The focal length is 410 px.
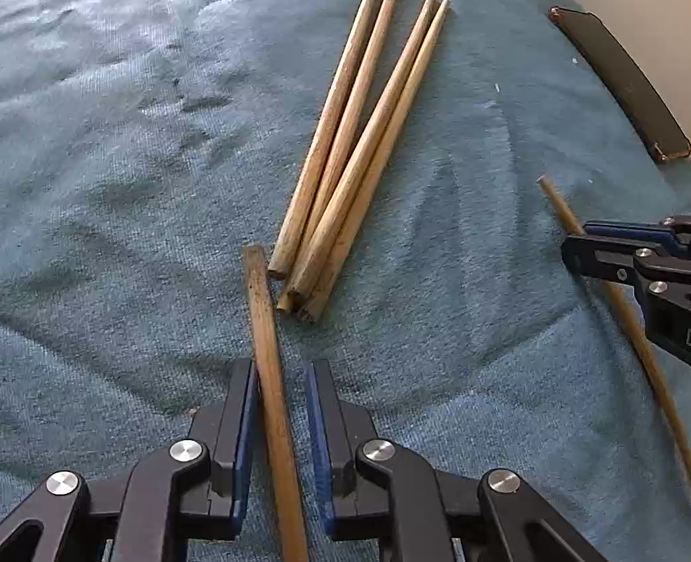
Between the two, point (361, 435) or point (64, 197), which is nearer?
point (361, 435)

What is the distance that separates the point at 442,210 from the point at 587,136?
14.2 cm

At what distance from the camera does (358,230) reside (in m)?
0.154

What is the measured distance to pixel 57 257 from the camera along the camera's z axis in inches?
4.81

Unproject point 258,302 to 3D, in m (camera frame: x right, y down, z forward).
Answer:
(-0.029, 0.007, 0.133)

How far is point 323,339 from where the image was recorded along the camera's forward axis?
0.137 meters

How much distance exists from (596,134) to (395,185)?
169mm

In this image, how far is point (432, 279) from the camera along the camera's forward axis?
0.155 m

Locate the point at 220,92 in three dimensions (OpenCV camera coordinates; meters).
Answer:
(-0.054, -0.085, 0.162)

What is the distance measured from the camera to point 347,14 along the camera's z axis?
0.200 metres

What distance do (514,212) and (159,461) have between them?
171mm

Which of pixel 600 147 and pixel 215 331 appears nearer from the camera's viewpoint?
pixel 215 331

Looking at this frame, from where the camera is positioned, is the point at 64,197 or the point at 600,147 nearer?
the point at 64,197

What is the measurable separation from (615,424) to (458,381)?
94 mm

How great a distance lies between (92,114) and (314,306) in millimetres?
130

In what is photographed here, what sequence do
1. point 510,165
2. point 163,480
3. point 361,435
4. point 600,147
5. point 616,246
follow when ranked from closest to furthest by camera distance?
1. point 163,480
2. point 361,435
3. point 616,246
4. point 510,165
5. point 600,147

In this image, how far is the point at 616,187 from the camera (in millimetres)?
208

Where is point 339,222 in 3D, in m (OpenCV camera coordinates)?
(-0.002, -0.021, 0.144)

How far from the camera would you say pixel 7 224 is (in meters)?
0.120

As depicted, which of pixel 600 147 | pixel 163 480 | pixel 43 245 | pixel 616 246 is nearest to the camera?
pixel 163 480

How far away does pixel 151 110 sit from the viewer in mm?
151

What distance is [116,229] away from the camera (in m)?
0.132

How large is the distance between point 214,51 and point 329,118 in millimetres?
72
